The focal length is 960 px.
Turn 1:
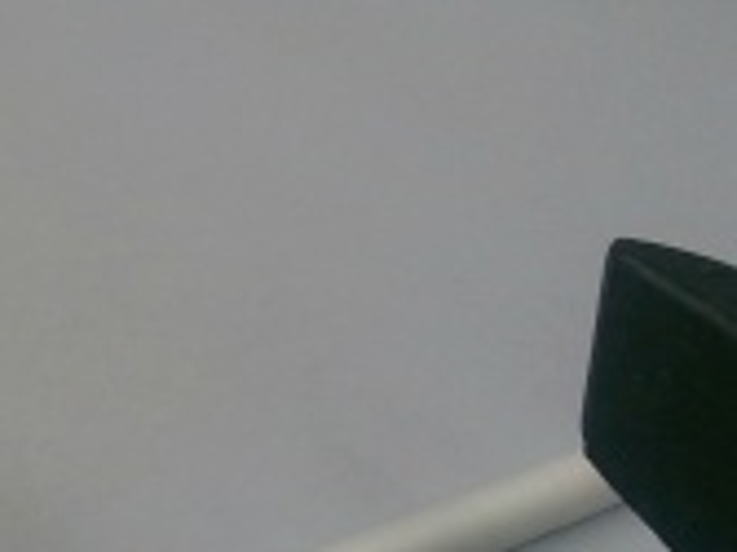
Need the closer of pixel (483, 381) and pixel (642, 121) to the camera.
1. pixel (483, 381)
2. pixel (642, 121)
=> 1.
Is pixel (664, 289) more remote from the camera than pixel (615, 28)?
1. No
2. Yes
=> 1.
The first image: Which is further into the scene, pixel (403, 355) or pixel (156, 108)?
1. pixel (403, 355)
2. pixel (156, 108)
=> 2.
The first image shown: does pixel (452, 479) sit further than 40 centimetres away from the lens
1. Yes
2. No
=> 2.
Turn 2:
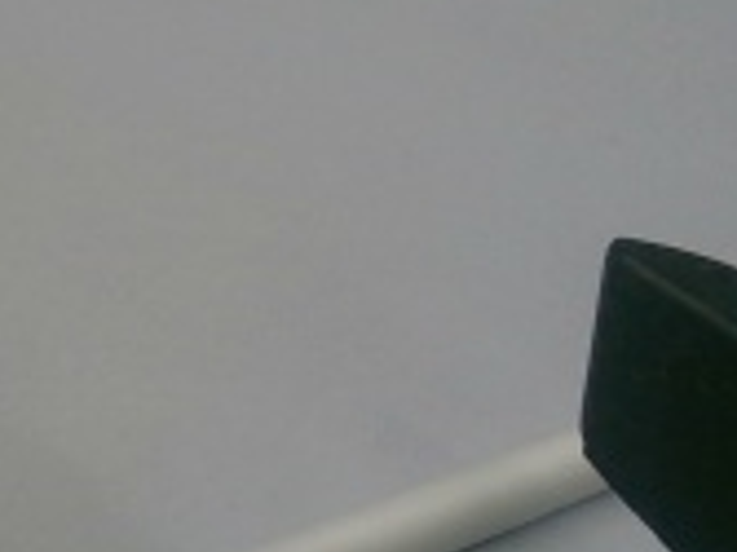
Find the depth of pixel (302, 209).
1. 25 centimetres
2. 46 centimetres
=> 1.
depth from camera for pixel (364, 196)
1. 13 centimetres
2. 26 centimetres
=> 2.
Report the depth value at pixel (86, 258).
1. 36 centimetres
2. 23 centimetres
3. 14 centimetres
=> 2.
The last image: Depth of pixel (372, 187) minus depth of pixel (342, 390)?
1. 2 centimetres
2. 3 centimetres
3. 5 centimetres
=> 3.
